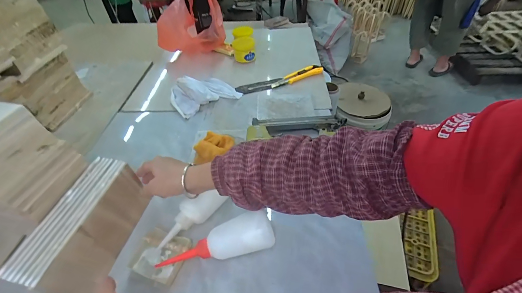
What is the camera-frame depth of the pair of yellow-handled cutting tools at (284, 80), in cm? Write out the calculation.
Opposite edges: (238, 92), (323, 67)
True size across the view ≈ 27.6 cm
Apparent size = sqrt((323 - 238)^2 + (92 - 67)^2) = 89 px
Focal length ≈ 240 px
Distance = focal length * true size / apparent size = 240 * 27.6 / 89 = 74.4 cm
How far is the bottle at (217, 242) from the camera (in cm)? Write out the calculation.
Opposite edges: (155, 264), (274, 233)
True size across the view ≈ 19.2 cm
Apparent size = sqrt((274 - 155)^2 + (264 - 233)^2) = 123 px
Distance = focal length * true size / apparent size = 240 * 19.2 / 123 = 37.5 cm
